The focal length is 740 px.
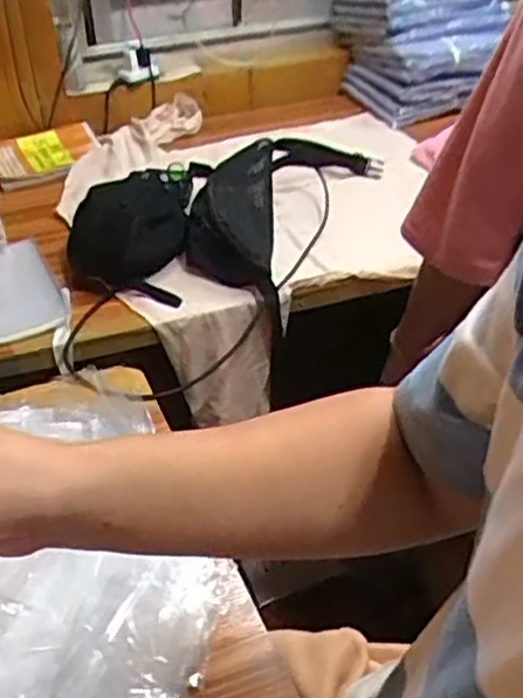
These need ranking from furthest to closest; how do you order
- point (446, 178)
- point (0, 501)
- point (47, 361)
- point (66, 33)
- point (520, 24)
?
point (66, 33) → point (47, 361) → point (446, 178) → point (520, 24) → point (0, 501)

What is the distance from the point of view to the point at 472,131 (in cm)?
72.5

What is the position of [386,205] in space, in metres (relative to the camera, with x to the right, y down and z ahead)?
(0.188, -0.212, 1.173)

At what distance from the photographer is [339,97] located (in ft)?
5.159

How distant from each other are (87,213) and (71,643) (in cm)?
63.7

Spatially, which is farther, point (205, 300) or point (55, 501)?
point (205, 300)

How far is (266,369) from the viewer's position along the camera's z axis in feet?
3.462

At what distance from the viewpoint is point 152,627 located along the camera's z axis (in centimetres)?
54.9

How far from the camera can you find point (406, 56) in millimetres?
1365

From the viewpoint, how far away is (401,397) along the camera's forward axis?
435 mm

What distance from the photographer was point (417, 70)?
136.0 centimetres

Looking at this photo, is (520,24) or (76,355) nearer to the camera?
(520,24)

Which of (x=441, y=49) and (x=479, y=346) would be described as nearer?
(x=479, y=346)

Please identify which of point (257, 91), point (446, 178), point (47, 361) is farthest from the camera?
point (257, 91)

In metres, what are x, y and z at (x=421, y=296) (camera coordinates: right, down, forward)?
(0.193, -0.060, 0.925)

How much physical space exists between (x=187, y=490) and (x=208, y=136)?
1.127m

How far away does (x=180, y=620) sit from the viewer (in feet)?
1.855

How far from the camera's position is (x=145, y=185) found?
44.32 inches

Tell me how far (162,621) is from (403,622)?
0.232m

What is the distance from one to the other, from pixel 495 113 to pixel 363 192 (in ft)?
1.733

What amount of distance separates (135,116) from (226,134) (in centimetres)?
17.5

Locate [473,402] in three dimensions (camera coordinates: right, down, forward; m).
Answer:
(0.099, 0.026, 0.352)

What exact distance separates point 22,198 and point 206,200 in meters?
0.321
